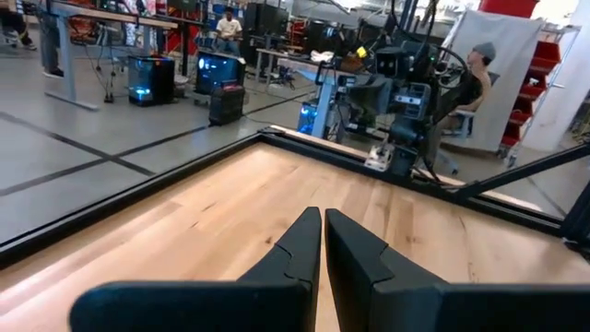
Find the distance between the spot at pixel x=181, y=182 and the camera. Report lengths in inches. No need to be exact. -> 20 in.
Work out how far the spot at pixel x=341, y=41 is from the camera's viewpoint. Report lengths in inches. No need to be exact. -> 86 in.
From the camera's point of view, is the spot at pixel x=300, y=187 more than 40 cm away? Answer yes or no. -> Yes.
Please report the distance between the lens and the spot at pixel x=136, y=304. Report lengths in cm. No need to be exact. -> 3 cm.
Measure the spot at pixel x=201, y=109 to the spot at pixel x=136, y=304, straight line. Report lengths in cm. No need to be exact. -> 406 cm.
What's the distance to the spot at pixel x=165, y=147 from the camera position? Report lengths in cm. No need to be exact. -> 261 cm.
